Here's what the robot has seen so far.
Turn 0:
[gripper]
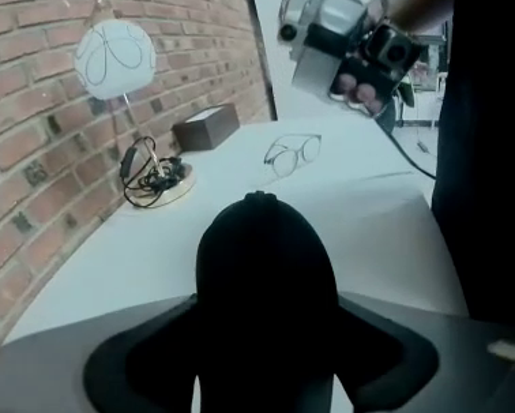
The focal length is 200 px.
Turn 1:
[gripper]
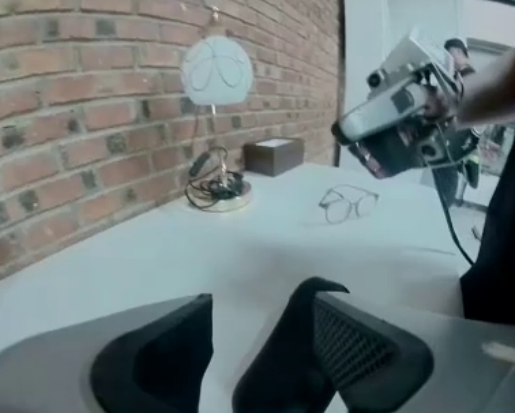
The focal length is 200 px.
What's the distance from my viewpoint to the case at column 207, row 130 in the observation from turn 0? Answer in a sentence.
The case at column 207, row 130 in the observation from turn 0 sits about 56.5 centimetres away.
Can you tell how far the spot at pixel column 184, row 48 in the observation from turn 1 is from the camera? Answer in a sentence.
I'd estimate 40.9 centimetres.
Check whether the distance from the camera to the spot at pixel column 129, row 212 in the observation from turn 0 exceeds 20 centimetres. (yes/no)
yes
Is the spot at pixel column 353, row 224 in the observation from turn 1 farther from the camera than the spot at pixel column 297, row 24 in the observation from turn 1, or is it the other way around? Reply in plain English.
Probably the spot at pixel column 297, row 24 in the observation from turn 1.
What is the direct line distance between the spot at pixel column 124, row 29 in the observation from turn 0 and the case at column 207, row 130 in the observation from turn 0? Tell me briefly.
About 36.1 centimetres apart.
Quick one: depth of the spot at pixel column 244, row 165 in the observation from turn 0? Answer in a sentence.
The depth is 47.1 centimetres.
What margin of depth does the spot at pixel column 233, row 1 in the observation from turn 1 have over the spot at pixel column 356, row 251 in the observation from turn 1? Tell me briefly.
About 13.0 centimetres.
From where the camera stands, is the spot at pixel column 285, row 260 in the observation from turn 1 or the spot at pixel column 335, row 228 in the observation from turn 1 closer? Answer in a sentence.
The closer one is the spot at pixel column 285, row 260 in the observation from turn 1.
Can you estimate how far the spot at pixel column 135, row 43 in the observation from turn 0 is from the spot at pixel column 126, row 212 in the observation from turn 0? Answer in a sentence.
I'd say 33.7 centimetres.
